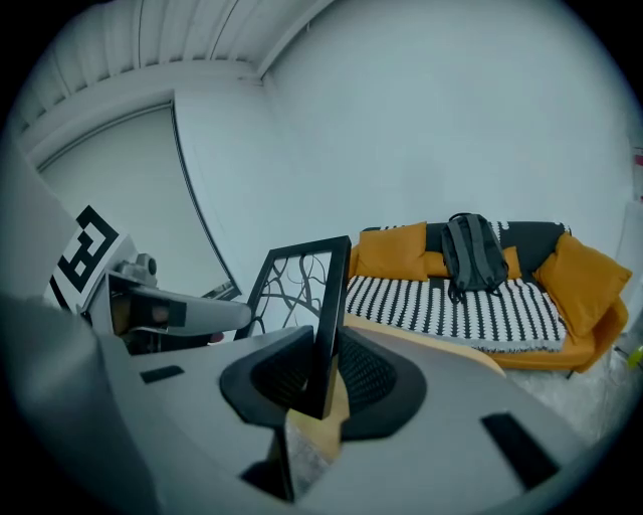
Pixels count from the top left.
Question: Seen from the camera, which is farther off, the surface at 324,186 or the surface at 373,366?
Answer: surface at 324,186

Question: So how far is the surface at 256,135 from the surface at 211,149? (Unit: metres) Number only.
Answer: 0.478

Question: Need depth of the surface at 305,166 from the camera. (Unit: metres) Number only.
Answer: 1.410

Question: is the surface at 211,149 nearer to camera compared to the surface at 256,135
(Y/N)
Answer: Y

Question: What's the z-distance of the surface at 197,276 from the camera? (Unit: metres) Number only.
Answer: 1.083

